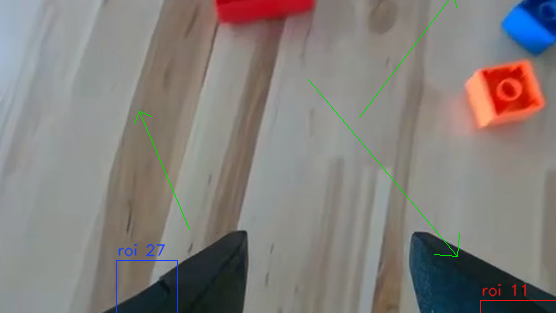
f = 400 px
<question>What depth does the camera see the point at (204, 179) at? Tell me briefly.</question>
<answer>The depth is 0.257 m.</answer>
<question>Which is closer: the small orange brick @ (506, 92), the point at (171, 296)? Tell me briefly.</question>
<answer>The point at (171, 296) sits closer.</answer>
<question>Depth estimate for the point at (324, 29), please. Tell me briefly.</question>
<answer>Approximately 0.277 m.</answer>
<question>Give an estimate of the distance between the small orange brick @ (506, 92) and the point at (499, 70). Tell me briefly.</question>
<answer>Roughly 0.014 m in a straight line.</answer>
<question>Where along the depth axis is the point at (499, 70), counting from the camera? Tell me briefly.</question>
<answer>I'd say 0.237 m.</answer>
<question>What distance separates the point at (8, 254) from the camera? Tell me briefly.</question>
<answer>About 0.253 m from the camera.</answer>
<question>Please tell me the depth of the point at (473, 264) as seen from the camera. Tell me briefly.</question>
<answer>0.082 m or so.</answer>
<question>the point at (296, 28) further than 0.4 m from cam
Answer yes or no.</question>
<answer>No</answer>
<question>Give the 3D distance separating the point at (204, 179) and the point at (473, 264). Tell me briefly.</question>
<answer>Roughly 0.197 m.</answer>
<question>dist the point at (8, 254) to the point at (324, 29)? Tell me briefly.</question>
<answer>Best guess: 0.252 m.</answer>
